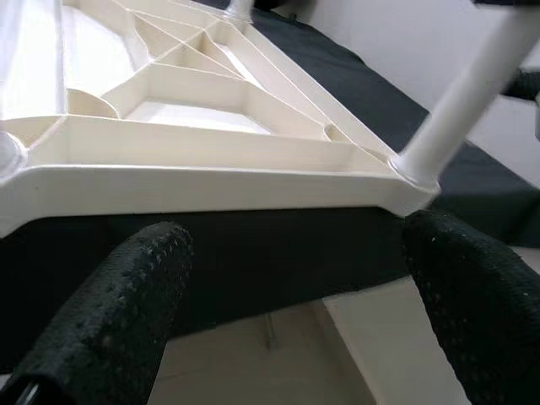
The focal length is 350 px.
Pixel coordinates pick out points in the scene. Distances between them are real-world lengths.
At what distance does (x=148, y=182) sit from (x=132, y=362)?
122mm

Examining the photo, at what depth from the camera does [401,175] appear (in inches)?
11.74

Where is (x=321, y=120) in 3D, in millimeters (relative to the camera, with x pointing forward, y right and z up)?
(370, 50, 87)

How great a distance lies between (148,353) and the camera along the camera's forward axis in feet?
0.233

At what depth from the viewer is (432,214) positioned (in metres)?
0.092

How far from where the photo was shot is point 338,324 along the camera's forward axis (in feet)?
3.103

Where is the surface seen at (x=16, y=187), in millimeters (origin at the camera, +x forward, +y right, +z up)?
(154, -115, 6)

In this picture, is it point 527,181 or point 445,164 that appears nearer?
point 445,164

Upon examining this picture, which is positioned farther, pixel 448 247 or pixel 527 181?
pixel 527 181

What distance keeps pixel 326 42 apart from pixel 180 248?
3.291ft

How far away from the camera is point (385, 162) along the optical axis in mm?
316

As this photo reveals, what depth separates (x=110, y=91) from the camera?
9.53 inches

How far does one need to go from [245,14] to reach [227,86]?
1.066 ft

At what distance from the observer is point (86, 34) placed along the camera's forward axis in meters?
0.362

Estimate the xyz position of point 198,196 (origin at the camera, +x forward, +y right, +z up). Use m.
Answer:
(0.193, -0.042, 0.003)

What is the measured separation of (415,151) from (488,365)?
255 mm

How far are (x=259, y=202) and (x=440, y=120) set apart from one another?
6.66 inches

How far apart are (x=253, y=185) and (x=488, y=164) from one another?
51.9 cm

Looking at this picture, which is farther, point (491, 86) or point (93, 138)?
point (491, 86)

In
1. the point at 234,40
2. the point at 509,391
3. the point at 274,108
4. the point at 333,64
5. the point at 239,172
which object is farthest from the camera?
the point at 333,64

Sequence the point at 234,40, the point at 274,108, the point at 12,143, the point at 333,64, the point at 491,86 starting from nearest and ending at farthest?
the point at 12,143
the point at 491,86
the point at 274,108
the point at 234,40
the point at 333,64

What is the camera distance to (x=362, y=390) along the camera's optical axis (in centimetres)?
86.3

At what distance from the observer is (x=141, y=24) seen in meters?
0.372
